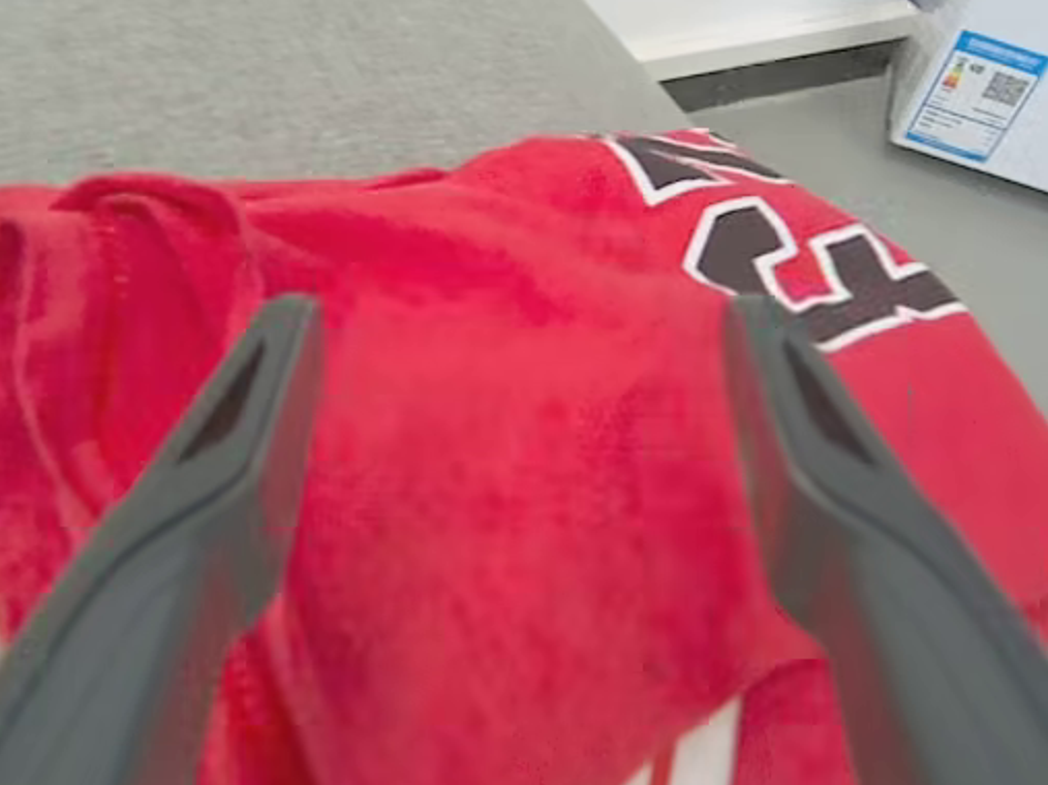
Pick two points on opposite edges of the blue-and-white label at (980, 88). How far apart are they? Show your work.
Real size ≈ 9.9 cm
Opposite edges: (945, 151), (1006, 44)
Apparent size = √((1006 - 945)² + (151 - 44)²) = 123 px
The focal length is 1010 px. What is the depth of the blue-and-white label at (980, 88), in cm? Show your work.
Depth = focal length · real size / apparent size = 1010 · 9.9 / 123 = 81.3 cm
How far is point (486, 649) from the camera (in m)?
0.14
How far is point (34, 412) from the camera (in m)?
0.15
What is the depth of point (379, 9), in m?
0.31
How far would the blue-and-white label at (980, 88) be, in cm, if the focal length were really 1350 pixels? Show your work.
Depth = focal length · real size / apparent size = 1350 · 9.9 / 123 = 108.7 cm
